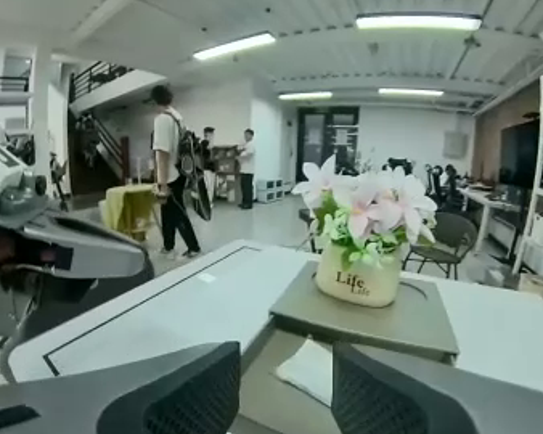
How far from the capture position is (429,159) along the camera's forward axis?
4.818m

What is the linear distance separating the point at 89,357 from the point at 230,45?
3405 millimetres

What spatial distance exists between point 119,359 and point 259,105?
208.30 inches

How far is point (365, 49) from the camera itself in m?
3.307

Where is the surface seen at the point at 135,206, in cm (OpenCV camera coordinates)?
(-150.2, -12.3, 251.7)

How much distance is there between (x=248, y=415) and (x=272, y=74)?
18.575ft

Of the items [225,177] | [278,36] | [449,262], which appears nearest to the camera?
[449,262]

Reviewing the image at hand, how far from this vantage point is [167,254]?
2.593m

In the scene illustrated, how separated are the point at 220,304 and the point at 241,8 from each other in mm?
3415

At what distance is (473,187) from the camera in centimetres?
359.3

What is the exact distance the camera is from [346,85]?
15.364 feet

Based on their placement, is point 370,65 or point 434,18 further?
point 370,65

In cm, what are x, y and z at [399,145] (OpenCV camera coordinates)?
(287.4, -164.6, 500.1)

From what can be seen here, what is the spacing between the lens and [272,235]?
3485 mm

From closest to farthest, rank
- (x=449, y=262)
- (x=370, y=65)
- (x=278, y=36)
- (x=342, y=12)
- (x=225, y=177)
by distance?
(x=449, y=262)
(x=342, y=12)
(x=278, y=36)
(x=370, y=65)
(x=225, y=177)

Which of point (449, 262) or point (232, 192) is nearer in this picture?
point (449, 262)

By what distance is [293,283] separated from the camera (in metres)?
0.375

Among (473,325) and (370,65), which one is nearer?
(473,325)

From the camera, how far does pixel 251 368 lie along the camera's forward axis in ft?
0.838

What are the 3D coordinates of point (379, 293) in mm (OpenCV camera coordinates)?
(145, 102, 298)

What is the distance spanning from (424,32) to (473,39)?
0.921m

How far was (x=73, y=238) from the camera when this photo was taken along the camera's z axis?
0.156 metres

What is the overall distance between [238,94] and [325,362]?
530.9cm
